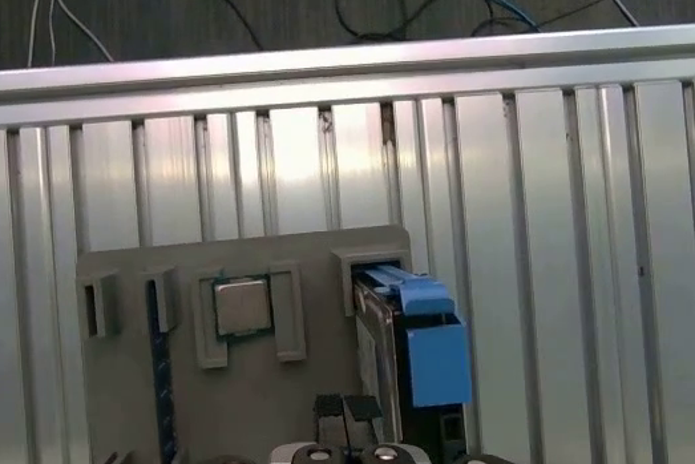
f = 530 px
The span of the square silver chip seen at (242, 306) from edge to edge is 1.3 inches.
